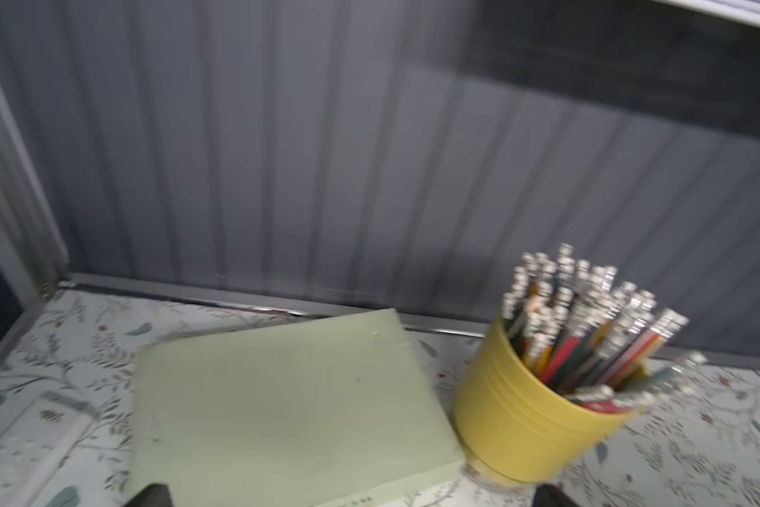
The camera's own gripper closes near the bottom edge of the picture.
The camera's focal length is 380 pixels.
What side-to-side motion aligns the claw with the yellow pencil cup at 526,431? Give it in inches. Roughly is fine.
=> I'd say 5 inches to the right.
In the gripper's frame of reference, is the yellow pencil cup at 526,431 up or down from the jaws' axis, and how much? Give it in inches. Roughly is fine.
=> It's 5 inches down.
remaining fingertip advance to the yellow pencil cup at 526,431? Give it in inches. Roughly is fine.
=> I'd say 6 inches.
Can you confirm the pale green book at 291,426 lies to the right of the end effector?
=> No.
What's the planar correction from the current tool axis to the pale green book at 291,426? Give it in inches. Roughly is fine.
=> It's 2 inches to the left and 6 inches down.
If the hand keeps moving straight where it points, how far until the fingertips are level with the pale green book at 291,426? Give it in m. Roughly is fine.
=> About 0.18 metres.
